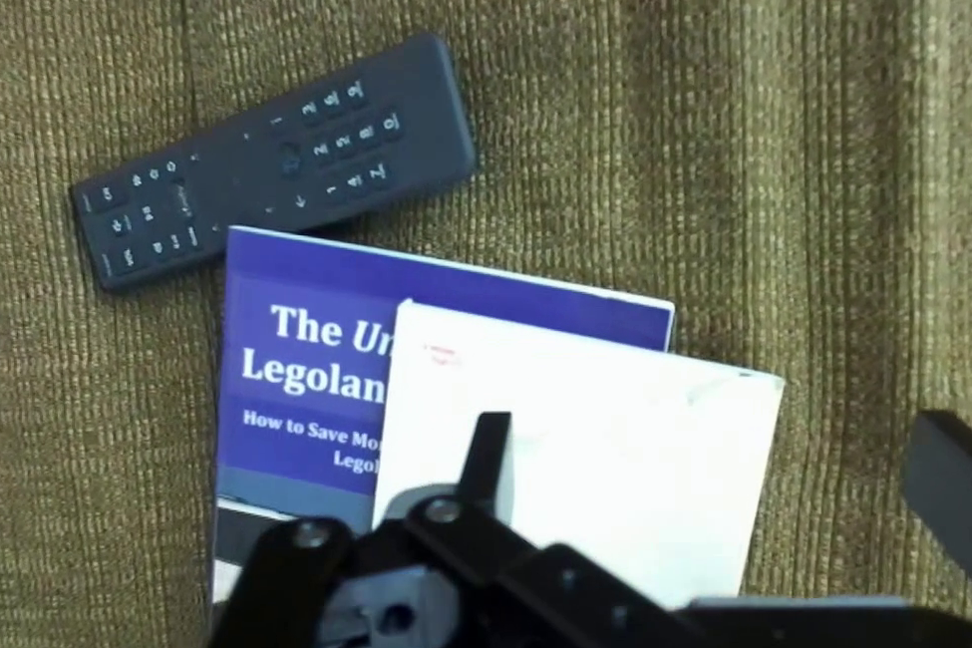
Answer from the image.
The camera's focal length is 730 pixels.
Turned upside down by a half turn, would the image show the white book near (x=640, y=425) in its right half? -> no
Which half of the photo could be discarded by mistake without losing the white book near (x=640, y=425), left or right? -> left
